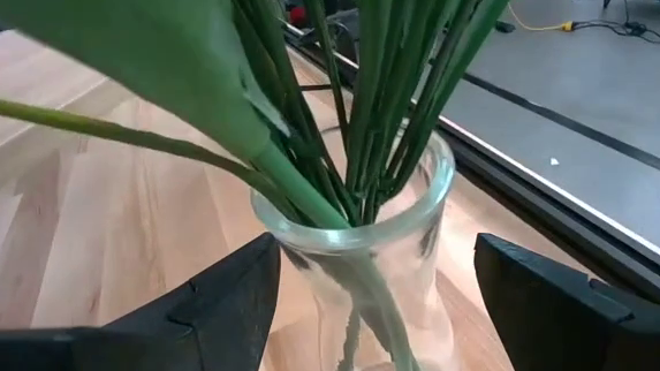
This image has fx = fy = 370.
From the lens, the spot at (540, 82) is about 205.1 cm away.
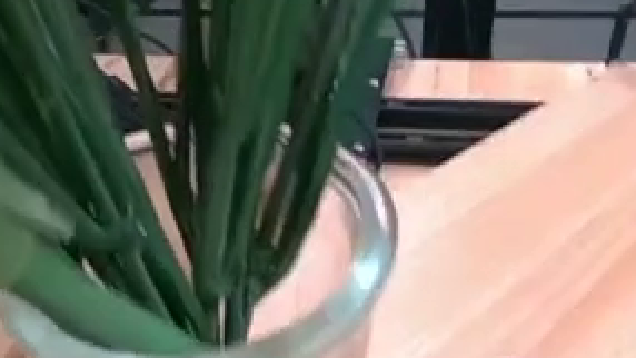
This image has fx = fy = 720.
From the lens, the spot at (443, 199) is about 31.7 cm away.
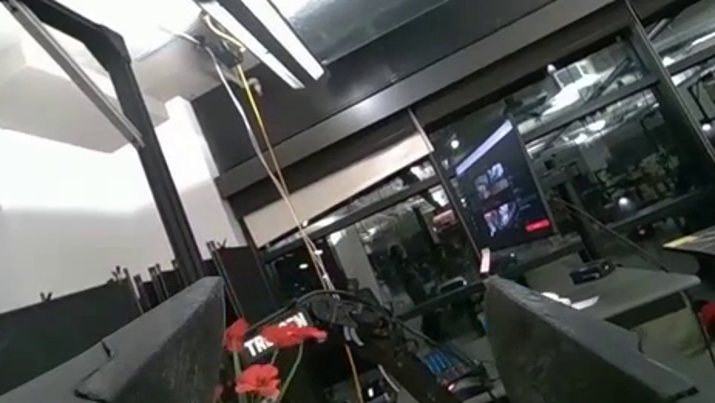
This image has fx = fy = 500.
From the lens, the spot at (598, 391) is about 7.3 cm away.
